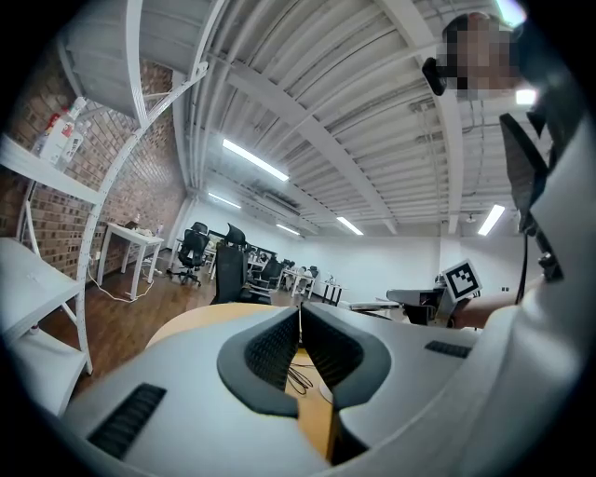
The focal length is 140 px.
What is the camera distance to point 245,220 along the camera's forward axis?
15.192 feet

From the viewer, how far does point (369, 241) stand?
4294 mm

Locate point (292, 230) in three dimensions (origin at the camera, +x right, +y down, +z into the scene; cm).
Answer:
(-22.8, -23.8, 511.5)

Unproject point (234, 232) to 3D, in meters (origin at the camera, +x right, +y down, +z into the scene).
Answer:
(-0.607, -0.043, 1.246)

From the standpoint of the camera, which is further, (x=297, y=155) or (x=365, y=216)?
(x=365, y=216)

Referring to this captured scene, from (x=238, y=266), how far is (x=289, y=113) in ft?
6.18

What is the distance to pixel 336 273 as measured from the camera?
4.75m

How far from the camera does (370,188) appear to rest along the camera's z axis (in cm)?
252.4

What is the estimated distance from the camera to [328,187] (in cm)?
313.4

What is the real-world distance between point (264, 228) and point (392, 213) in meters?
4.10

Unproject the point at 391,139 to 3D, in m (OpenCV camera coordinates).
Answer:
(1.286, -1.364, 1.516)

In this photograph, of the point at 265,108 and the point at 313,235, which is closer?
the point at 265,108

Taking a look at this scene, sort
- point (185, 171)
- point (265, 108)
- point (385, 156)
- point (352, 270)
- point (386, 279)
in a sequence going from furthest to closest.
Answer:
point (352, 270) → point (386, 279) → point (185, 171) → point (385, 156) → point (265, 108)

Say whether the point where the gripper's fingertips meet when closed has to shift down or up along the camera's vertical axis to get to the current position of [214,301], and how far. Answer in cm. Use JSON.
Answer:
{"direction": "down", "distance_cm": 47.8}

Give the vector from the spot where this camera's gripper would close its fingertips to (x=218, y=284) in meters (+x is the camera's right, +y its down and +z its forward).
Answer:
(-0.641, 0.320, 0.875)

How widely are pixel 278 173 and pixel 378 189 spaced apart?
205.1 cm

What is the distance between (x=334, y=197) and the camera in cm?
348.8

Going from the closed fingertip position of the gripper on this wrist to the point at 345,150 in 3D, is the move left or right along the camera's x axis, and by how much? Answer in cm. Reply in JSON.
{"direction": "right", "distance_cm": 74.4}

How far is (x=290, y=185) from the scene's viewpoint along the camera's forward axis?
3.32 m

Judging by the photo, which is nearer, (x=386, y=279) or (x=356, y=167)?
(x=356, y=167)

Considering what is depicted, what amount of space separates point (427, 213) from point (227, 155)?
4.75 m

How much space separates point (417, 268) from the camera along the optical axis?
3.02 m

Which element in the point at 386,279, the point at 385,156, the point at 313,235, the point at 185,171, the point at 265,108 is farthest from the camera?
the point at 313,235

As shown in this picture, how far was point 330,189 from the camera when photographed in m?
3.20

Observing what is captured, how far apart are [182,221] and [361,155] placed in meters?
5.44

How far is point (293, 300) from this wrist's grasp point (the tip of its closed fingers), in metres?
4.15

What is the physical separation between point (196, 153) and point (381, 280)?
546.2 centimetres
